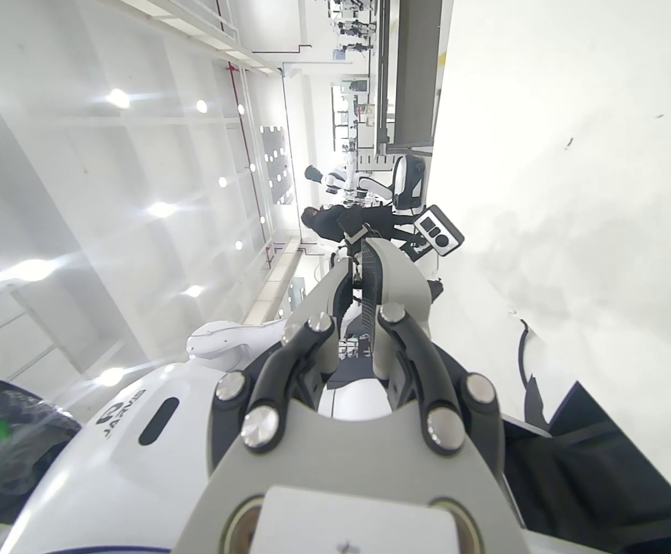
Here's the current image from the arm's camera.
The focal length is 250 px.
Prompt: Need depth of the spot at column 134, row 85 from the camera. Use metres.
Response: 4.50 m

Prompt: Of the spot at column 80, row 107 and the spot at column 583, row 238, which has the smaller depth?
Response: The spot at column 583, row 238

Prompt: Does the spot at column 324, row 150 sit beyond the 3 m mark from the camera? Write 1 for yes and 0 for no.
Response: 1

